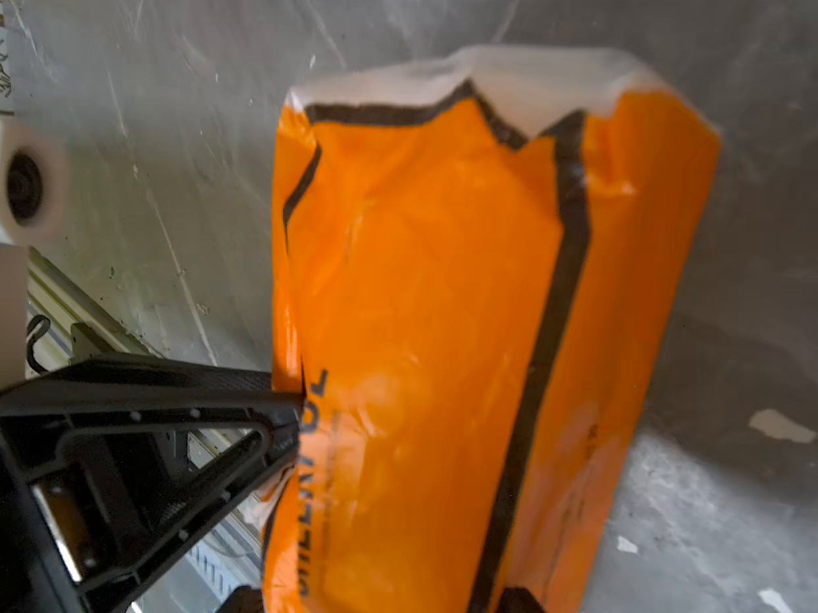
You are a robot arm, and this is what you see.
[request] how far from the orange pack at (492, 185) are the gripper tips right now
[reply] The gap is 82 mm.
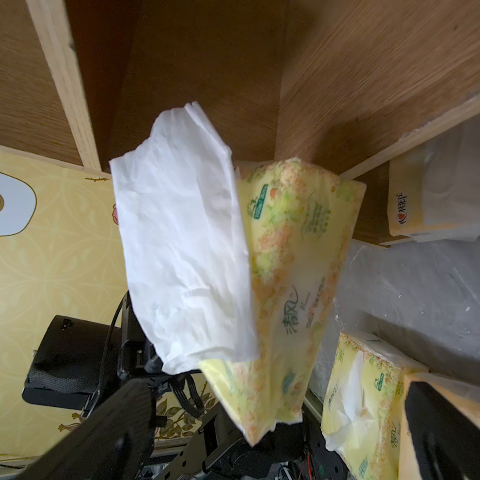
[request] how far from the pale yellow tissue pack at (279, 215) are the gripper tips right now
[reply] The gap is 60 mm.
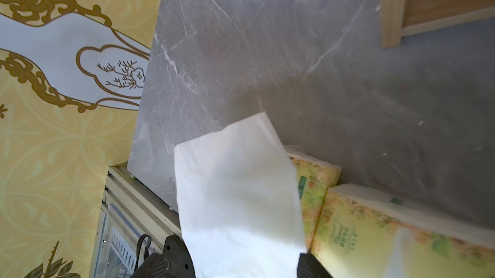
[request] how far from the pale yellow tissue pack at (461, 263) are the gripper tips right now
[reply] The gap is 115 mm.
